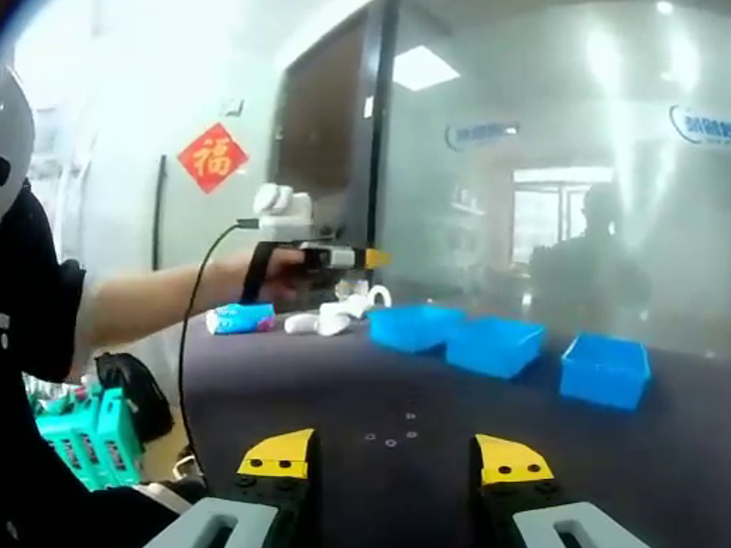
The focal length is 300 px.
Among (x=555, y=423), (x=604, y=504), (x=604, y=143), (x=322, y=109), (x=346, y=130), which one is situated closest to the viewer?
(x=604, y=504)

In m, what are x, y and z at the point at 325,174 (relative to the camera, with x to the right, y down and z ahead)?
(-0.206, -0.492, 1.420)

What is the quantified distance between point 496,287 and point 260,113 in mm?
1743

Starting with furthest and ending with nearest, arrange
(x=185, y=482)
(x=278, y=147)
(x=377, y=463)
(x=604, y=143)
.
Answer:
1. (x=278, y=147)
2. (x=604, y=143)
3. (x=185, y=482)
4. (x=377, y=463)

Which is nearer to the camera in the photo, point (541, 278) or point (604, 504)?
point (604, 504)

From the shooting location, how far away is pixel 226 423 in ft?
0.820

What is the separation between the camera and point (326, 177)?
55.68 inches

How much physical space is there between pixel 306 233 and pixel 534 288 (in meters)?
0.560

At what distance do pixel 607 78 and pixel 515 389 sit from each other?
2.486 ft

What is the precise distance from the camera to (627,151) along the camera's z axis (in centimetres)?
43.4

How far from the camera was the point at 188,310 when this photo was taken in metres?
0.304

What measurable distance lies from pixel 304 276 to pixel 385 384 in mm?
170

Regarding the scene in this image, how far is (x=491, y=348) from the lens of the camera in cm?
37.1

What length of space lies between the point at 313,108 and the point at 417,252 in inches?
44.85

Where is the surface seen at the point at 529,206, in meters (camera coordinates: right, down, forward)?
(0.394, -0.171, 0.639)

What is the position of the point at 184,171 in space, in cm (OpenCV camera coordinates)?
(-106.6, -60.5, 144.2)

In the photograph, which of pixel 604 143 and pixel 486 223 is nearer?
pixel 604 143

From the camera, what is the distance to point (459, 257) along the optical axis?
803mm

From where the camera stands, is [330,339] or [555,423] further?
[330,339]

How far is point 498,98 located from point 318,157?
100.4 centimetres

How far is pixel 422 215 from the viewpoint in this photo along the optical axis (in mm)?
895

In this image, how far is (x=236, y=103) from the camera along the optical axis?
1.543 metres

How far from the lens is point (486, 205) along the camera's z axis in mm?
732
